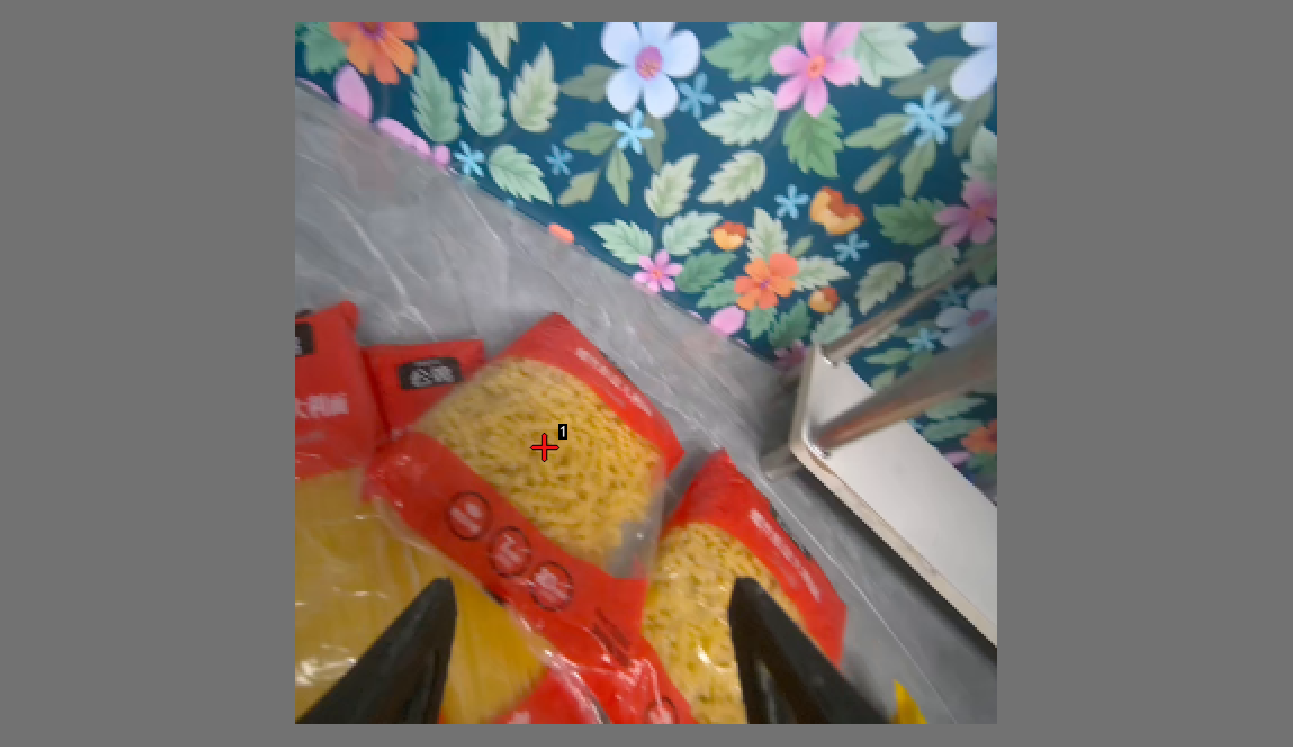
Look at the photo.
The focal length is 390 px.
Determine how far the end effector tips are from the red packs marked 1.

15 cm

